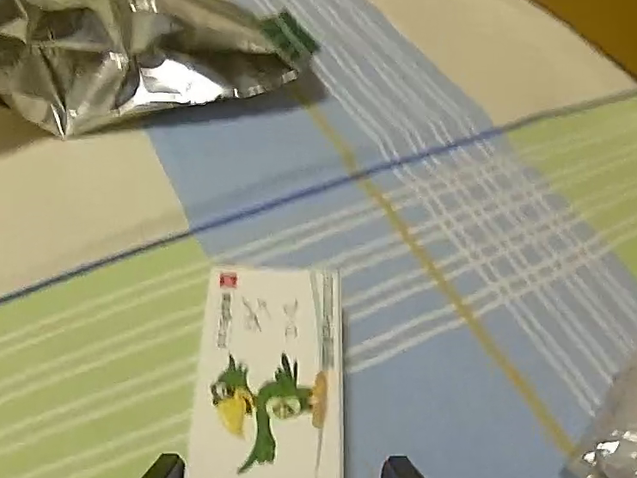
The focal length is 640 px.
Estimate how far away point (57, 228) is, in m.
0.23
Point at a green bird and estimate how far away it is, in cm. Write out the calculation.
Pixel: (279, 400)
Endpoints: (221, 420), (325, 380)
Size in pixels = √((325 - 221)² + (420 - 380)²) = 111 px
Physical size ≈ 2.7 cm
Distance = focal length × physical size / size in pixels = 640 × 2.7 / 111 = 15.6 cm
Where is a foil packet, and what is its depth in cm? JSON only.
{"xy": [88, 42], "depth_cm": 23.3}
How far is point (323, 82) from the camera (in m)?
0.28
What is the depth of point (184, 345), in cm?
20.2
